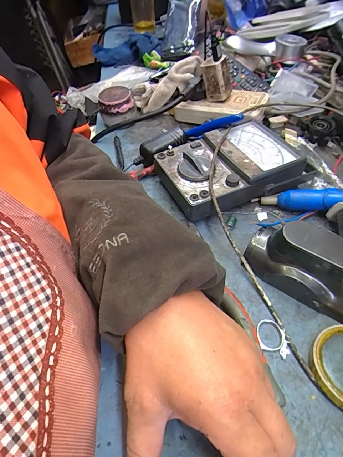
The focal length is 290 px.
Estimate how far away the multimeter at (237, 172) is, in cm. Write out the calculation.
Endpoints: (166, 189), (291, 146)
Physical span ≈ 17.7 cm
Apparent span = √((291 - 166)² + (189 - 146)²) = 132 px
Distance from the camera = focal length × physical span / apparent span = 290 × 17.7 / 132 = 38.9 cm
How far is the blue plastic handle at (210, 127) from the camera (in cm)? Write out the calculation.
Endpoints: (185, 135), (243, 115)
Physical span ≈ 8.8 cm
Apparent span = √((243 - 185)² + (135 - 115)²) = 61 px
Distance from the camera = focal length × physical span / apparent span = 290 × 8.8 / 61 = 41.8 cm
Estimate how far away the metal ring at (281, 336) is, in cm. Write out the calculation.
Endpoints: (272, 320), (283, 359)
Physical span ≈ 3.7 cm
Apparent span = √((283 - 272)² + (359 - 320)²) = 41 px
Distance from the camera = focal length × physical span / apparent span = 290 × 3.7 / 41 = 26.2 cm
